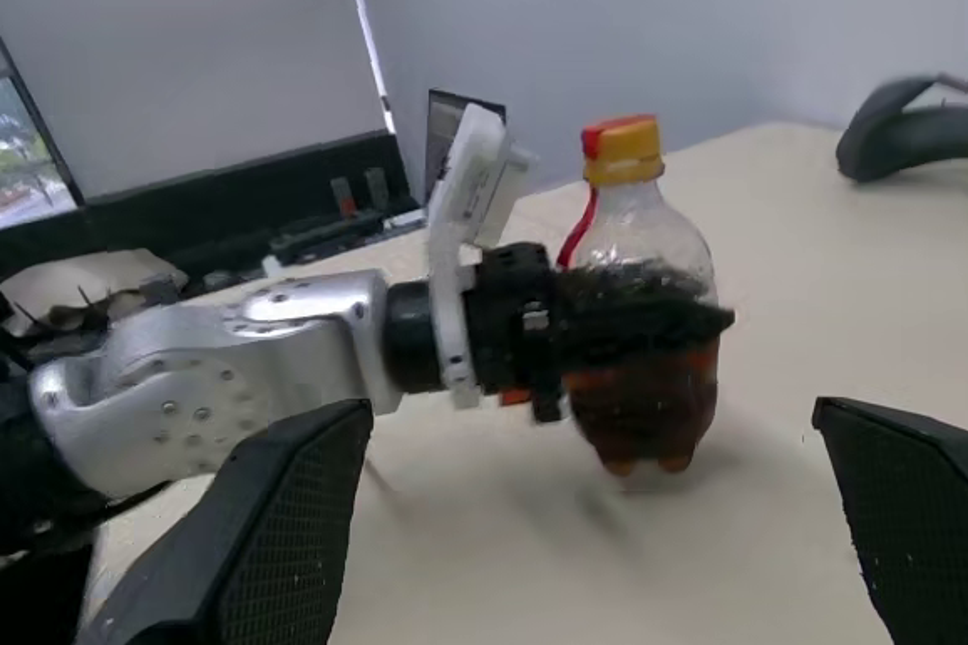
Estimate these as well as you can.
How much is the width of the yellow cap? Report lengths in cm. Answer in JSON. Answer: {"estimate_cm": 2.9}
